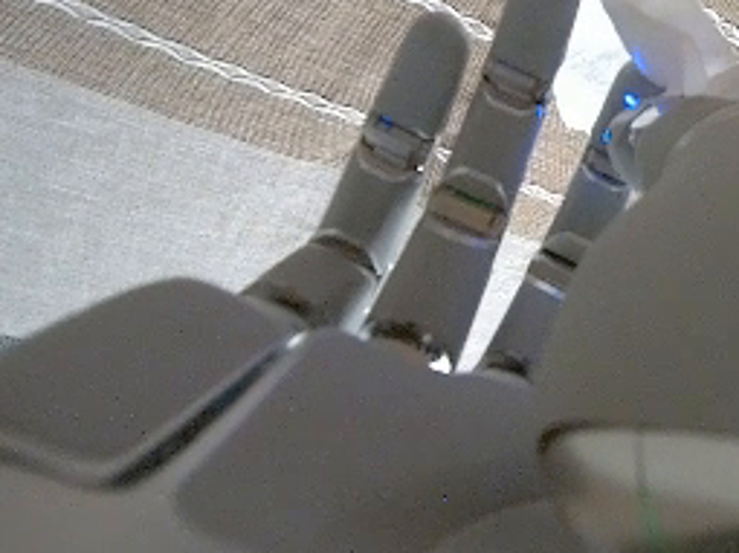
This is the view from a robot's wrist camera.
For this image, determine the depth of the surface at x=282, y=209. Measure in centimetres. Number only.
53.0
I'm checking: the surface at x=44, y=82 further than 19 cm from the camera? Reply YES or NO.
YES
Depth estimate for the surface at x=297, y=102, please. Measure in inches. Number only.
18.7
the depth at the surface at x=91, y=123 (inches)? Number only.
19.0
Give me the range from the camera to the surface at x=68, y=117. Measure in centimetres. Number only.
47.9
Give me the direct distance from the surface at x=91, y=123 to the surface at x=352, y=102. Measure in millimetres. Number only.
154
